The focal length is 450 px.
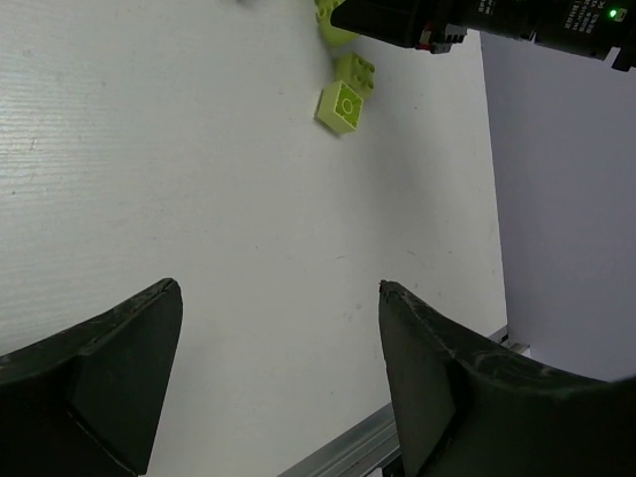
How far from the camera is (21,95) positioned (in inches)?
8.97

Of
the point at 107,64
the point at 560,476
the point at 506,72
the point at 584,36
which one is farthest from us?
the point at 506,72

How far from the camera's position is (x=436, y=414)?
8.9 centimetres

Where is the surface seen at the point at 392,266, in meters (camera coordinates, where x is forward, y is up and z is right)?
(0.463, -0.028, 0.075)

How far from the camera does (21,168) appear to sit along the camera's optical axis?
0.744ft

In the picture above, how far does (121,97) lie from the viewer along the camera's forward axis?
0.267 meters

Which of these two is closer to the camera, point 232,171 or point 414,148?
point 232,171

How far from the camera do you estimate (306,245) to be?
376mm

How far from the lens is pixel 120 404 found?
0.315ft

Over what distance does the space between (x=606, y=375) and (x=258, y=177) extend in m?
0.594

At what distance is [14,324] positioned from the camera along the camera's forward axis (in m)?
0.222

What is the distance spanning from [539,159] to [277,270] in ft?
1.586

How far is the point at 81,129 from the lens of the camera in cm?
24.9

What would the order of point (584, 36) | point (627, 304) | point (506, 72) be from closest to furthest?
point (584, 36) → point (627, 304) → point (506, 72)

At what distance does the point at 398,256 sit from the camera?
0.473m

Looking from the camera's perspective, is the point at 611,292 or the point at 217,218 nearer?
the point at 217,218

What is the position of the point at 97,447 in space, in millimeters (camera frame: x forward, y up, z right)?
(85, -41, -43)

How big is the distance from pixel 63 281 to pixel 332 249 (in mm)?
221

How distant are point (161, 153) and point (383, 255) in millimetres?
247

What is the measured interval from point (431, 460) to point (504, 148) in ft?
2.204

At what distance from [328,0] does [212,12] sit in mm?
116

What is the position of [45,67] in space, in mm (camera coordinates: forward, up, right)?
(237, 93, -148)

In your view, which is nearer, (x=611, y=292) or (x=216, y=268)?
(x=216, y=268)
